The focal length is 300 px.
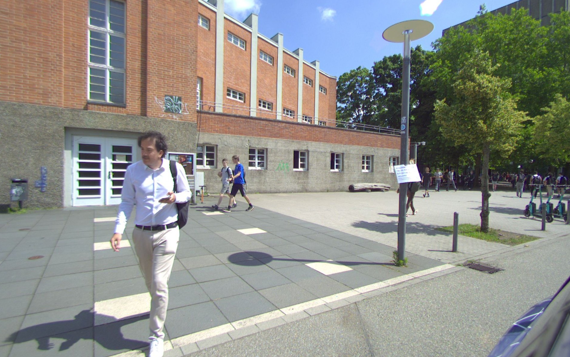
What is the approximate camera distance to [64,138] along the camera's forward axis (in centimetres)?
967

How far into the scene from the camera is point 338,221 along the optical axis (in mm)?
8733

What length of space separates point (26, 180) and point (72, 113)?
7.62 feet

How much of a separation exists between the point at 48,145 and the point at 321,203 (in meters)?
9.83

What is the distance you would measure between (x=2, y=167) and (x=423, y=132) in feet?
124

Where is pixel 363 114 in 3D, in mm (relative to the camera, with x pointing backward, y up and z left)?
(-39455, 8060, -10410)

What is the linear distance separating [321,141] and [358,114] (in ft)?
71.5

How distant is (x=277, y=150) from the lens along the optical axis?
17182 millimetres

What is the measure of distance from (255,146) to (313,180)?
4518 millimetres

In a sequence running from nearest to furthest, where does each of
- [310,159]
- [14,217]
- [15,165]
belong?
1. [14,217]
2. [15,165]
3. [310,159]

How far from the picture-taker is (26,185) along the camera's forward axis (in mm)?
8740

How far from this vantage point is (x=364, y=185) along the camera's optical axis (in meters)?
20.3

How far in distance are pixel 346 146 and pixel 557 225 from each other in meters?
12.0

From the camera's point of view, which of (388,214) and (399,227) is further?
(388,214)

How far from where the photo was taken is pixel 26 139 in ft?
29.3

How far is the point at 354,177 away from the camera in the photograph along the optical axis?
67.6 feet

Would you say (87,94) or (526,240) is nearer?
(526,240)

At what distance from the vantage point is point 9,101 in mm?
8709

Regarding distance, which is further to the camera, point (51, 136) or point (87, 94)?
point (87, 94)

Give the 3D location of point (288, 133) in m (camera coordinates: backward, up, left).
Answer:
(-17.56, 2.51, -0.21)

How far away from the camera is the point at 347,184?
20252 millimetres

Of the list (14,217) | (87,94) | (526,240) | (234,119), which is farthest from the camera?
(234,119)

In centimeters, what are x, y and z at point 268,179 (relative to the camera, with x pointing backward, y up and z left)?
(-1691, -7, 91)
